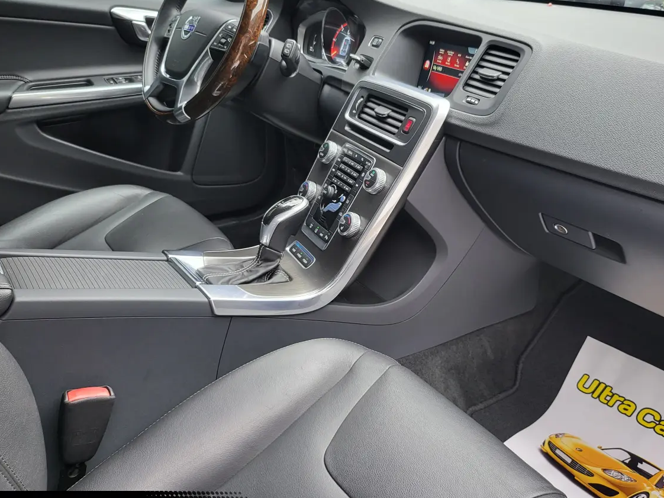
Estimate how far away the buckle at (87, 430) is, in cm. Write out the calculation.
Endpoints: (84, 387), (84, 463)
Actual span ≈ 8.4 cm
Apparent span = 463 − 387 = 76 px
Focal length ≈ 590 px
Depth = focal length × actual span / apparent span = 590 × 8.4 / 76 = 65.2 cm
